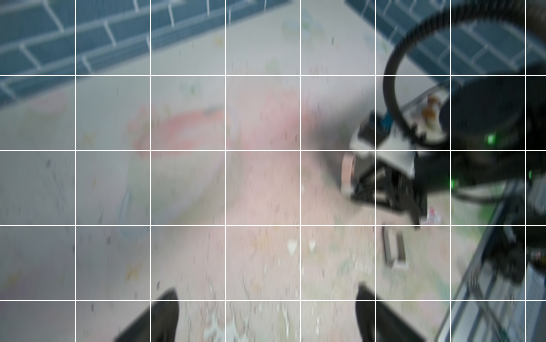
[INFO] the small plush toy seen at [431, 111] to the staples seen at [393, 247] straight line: 32.9cm
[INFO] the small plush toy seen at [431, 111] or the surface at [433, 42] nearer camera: The small plush toy seen at [431, 111]
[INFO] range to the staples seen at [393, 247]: 34.1cm
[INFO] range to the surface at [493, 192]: 43.7cm
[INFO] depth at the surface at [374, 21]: 62.5cm
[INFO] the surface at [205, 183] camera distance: 32.5cm
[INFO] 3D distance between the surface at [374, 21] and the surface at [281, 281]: 79.2cm
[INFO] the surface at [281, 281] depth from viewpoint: 29.3cm
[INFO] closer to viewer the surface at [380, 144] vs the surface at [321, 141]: The surface at [380, 144]
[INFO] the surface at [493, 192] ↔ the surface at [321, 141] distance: 41.7cm
